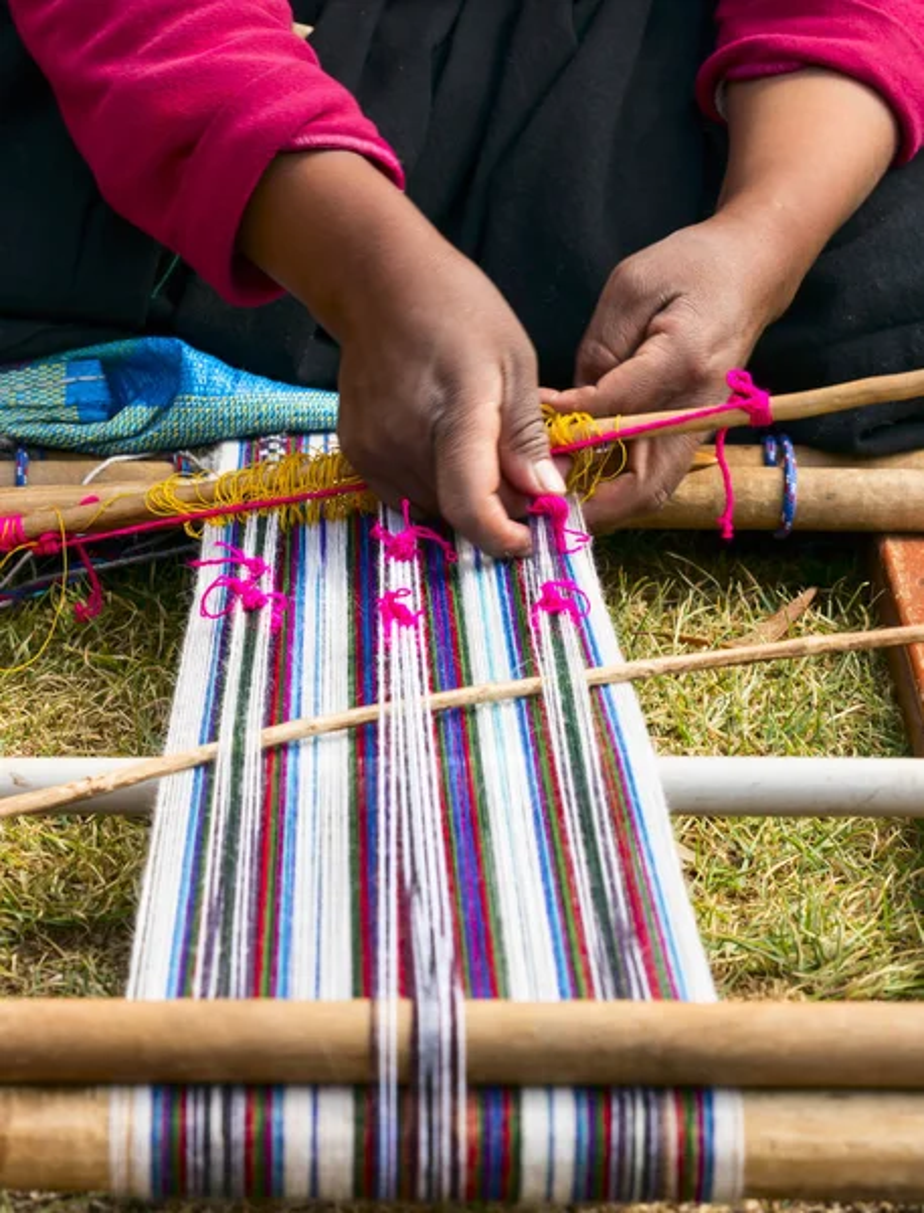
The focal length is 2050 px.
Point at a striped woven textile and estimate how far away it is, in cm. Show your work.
Pixel: (415, 882)
Endpoints: (354, 518), (470, 1197)
Apparent size = √((470 − 354)² + (1197 − 518)²) = 689 px
Physical size ≈ 24.0 cm
Depth = focal length × physical size ÷ apparent size = 2050 × 24.0 ÷ 689 = 71.4 cm
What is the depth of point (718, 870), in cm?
86.8
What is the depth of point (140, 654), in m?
0.962
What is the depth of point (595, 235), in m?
1.017
